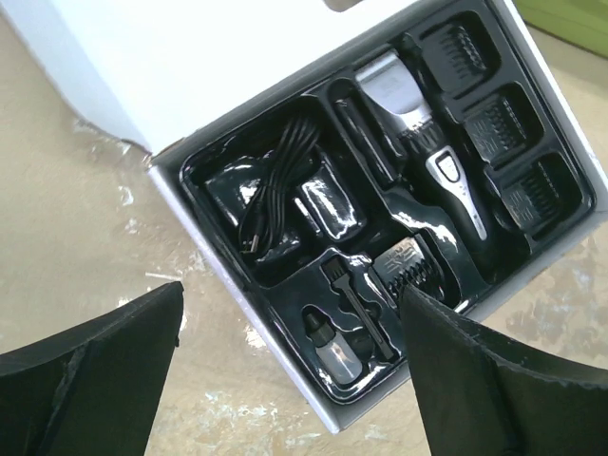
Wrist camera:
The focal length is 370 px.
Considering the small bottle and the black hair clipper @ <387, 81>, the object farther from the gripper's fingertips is the black hair clipper.
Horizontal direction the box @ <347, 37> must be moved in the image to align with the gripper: left.
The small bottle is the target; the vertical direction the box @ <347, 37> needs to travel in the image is down.
